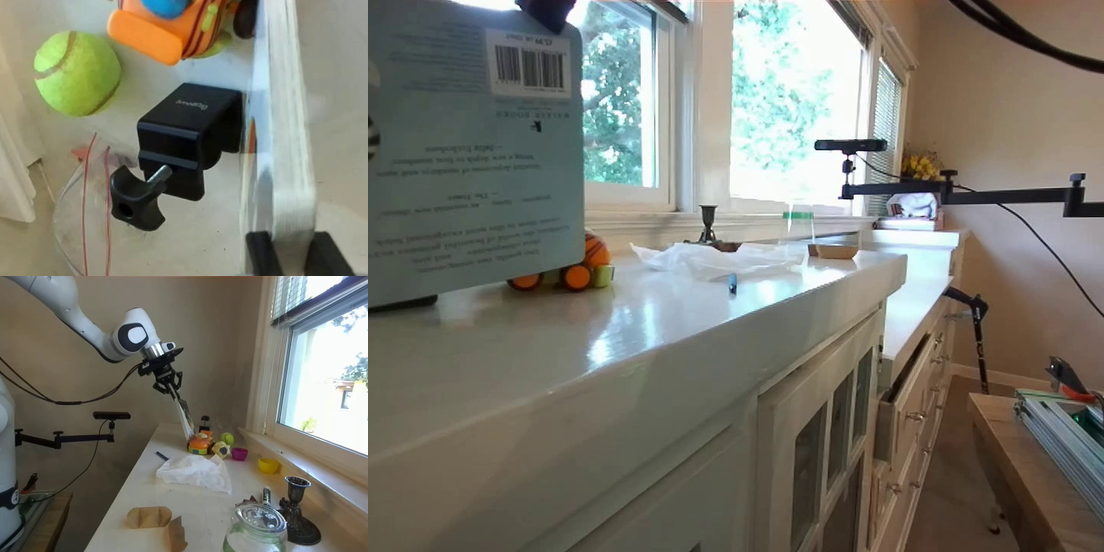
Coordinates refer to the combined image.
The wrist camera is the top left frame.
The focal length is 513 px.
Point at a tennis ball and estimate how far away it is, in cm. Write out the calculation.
Position in the image: (77, 73)
Edge pixels: (36, 74), (121, 74)
Size in pixels = 121 - 36 = 85 px
True size ≈ 6.4 cm
Depth = focal length × true size / size in pixels = 513 × 6.4 / 85 = 38.6 cm
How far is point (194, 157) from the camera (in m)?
0.340
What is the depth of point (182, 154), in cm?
34.4
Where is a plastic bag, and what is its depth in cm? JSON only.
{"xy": [90, 225], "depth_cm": 41.4}
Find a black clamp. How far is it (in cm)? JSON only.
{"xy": [188, 129], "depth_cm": 33.4}
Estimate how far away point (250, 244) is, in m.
0.161
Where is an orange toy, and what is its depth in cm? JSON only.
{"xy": [181, 8], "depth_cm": 29.5}
